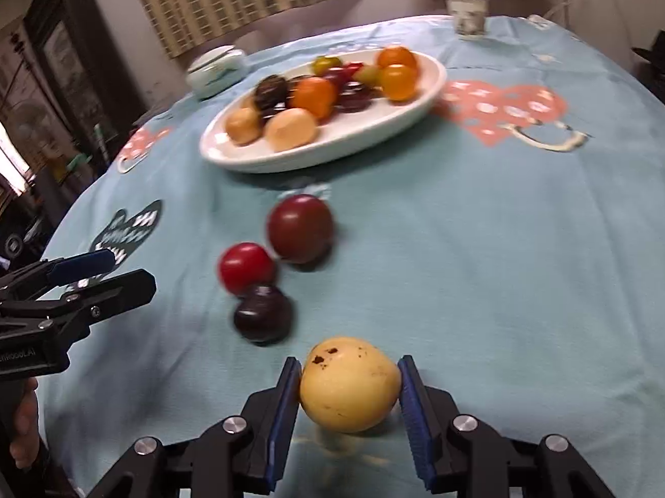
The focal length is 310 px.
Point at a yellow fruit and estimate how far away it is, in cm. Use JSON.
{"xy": [350, 386], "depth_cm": 9.5}
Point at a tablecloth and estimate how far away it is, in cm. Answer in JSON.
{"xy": [533, 270], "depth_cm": 14.2}
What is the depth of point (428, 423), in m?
0.076
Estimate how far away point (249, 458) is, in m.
0.066
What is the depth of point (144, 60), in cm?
101.7
